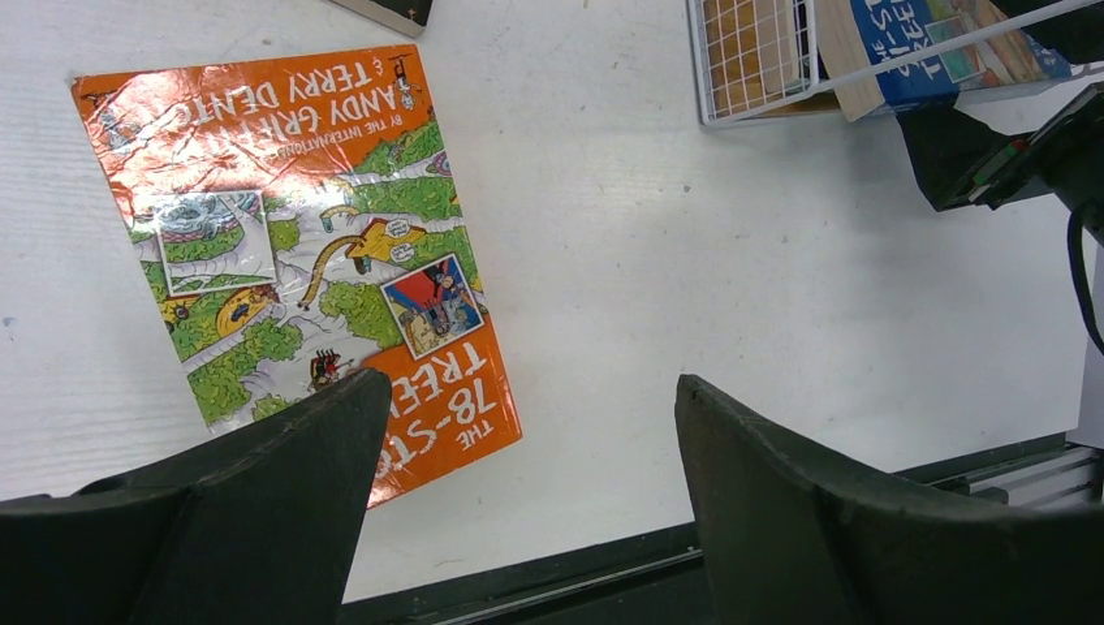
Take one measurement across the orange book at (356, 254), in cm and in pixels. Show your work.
True span ≈ 12.8 cm
Endpoints: (160, 310), (463, 224)
Span in pixels = sqrt((463 - 160)^2 + (310 - 224)^2) = 315 px
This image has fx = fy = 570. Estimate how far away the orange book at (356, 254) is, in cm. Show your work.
Distance = focal length * true span / span in pixels = 570 * 12.8 / 315 = 23.2 cm
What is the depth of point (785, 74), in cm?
31.2
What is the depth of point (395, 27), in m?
0.264
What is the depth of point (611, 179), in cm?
33.1
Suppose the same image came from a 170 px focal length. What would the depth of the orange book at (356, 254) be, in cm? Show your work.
Distance = focal length * true span / span in pixels = 170 * 12.8 / 315 = 6.9 cm
